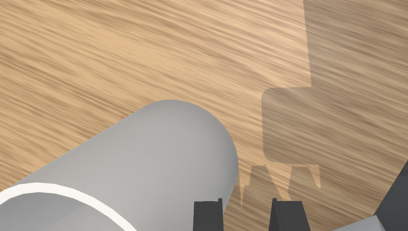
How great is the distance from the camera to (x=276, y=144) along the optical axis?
17.8cm

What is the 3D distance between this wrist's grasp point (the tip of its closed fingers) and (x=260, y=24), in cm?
9.9

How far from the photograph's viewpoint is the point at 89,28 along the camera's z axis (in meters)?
0.19

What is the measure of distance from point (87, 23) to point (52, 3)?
23mm

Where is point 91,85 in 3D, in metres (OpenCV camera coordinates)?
(-0.063, -0.017, 0.198)

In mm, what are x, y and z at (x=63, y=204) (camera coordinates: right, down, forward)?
(-61, 39, 153)

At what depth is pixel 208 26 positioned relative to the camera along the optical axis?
0.17 m

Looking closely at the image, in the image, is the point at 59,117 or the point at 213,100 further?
the point at 59,117

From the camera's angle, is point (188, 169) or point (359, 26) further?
point (359, 26)

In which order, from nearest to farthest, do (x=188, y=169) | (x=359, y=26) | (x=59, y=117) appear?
(x=188, y=169), (x=359, y=26), (x=59, y=117)

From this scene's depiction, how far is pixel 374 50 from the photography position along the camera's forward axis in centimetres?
15.4

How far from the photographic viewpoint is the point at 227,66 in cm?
17.4

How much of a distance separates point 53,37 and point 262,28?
0.12 metres

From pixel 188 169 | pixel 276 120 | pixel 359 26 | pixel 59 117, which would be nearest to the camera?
pixel 188 169

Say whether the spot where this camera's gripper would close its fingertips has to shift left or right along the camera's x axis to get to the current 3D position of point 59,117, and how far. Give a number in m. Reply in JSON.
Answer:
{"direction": "left", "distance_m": 0.099}

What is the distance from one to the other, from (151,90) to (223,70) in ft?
0.14

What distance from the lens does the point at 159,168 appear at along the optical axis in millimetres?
119

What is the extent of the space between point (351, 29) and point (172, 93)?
0.300 ft

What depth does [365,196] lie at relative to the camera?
6.81 inches

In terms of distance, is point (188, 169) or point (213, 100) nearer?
point (188, 169)

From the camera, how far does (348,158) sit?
17.0cm

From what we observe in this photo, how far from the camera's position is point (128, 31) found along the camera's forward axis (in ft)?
0.60

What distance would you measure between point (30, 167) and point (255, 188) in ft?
0.48

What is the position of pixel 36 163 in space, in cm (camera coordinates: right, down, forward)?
(-10.8, 3.1, 22.5)

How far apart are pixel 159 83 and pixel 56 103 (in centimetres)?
6.9

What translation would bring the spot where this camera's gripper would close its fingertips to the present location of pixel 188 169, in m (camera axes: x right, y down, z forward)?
(-0.017, -0.009, 0.033)
